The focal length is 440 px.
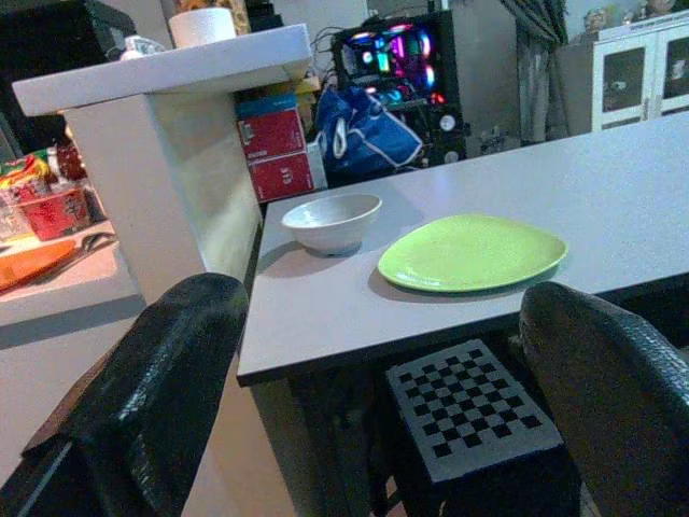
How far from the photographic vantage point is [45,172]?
90.3 centimetres

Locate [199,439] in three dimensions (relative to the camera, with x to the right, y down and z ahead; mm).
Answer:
(-27, 32, 78)

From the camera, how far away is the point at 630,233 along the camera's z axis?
1.671 feet

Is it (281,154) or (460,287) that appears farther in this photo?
(281,154)

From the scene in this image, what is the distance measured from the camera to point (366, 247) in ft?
2.10

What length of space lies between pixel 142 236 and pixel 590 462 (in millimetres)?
524

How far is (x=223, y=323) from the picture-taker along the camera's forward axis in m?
0.09

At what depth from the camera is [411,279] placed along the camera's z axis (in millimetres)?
502

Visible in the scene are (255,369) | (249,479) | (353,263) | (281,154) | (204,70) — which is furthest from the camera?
(281,154)

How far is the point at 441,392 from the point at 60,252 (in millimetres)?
788

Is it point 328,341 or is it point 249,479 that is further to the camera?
point 249,479

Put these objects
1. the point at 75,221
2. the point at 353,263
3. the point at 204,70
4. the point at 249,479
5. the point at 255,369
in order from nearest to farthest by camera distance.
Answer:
the point at 255,369, the point at 204,70, the point at 353,263, the point at 249,479, the point at 75,221

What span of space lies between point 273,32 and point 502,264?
0.36m

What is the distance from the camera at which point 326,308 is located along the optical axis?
49.2 cm

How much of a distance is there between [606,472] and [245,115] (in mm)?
1051

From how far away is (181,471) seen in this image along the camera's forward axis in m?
0.07

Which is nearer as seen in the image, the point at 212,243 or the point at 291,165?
the point at 212,243

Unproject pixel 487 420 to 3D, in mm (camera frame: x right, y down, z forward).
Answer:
(278, 323, 876)

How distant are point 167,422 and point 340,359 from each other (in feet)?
1.15

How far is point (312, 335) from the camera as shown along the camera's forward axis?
0.45 m

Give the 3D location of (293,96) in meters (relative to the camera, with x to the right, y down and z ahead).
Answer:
(-0.130, -0.384, 1.022)

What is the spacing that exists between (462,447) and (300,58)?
0.73 meters

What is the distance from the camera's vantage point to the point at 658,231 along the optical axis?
1.643 feet
